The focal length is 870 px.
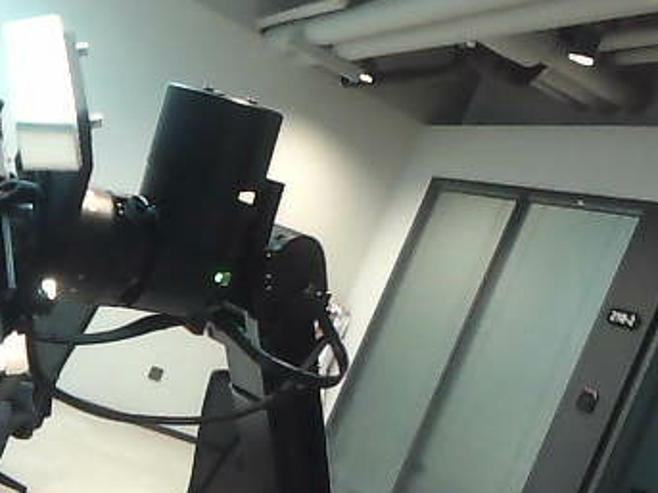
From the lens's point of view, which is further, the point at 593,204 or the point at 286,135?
the point at 286,135

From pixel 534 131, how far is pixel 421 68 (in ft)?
2.992

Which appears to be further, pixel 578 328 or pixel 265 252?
pixel 578 328

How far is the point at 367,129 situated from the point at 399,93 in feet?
1.127

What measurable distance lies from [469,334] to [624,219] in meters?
1.007

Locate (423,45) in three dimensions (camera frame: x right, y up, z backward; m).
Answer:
(0.430, 0.932, -4.100)

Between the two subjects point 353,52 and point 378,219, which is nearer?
point 353,52

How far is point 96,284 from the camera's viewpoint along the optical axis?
1.288ft

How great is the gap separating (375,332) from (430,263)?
566 millimetres

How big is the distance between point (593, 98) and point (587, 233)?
0.638m

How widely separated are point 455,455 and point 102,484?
173.7 centimetres

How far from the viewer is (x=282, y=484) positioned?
1.824 ft

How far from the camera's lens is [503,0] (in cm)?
337.3

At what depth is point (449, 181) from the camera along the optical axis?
530.9cm

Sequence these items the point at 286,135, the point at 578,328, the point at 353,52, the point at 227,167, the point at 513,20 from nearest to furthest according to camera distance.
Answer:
the point at 227,167, the point at 513,20, the point at 578,328, the point at 353,52, the point at 286,135

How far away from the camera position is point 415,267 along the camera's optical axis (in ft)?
17.453

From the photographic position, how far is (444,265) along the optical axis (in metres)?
5.091

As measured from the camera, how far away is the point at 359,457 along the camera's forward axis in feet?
16.564

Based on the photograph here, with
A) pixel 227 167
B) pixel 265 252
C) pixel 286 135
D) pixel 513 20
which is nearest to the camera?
pixel 227 167

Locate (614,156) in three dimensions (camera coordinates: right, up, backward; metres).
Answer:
(1.332, 0.425, -4.285)

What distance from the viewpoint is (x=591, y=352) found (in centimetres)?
399.3

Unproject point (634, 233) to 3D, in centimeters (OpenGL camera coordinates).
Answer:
(133.8, 6.0, -404.2)

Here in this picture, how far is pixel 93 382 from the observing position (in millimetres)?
5044
